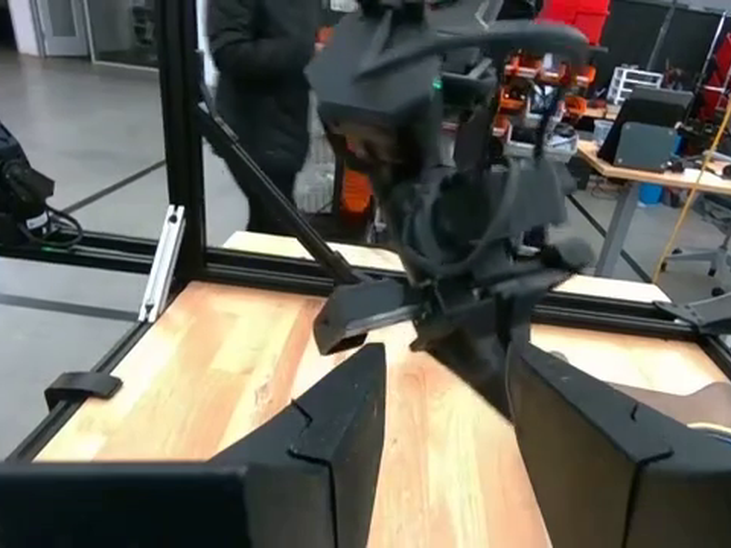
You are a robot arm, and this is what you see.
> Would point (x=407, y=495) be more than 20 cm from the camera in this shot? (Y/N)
Y
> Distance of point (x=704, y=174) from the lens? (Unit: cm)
approx. 205.9 cm
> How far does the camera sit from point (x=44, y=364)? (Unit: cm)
approx. 179.2 cm
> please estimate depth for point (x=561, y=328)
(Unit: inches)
approx. 26.5 in
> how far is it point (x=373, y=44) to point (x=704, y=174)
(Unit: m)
approx. 2.372 m
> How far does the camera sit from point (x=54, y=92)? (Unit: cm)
approx. 527.0 cm
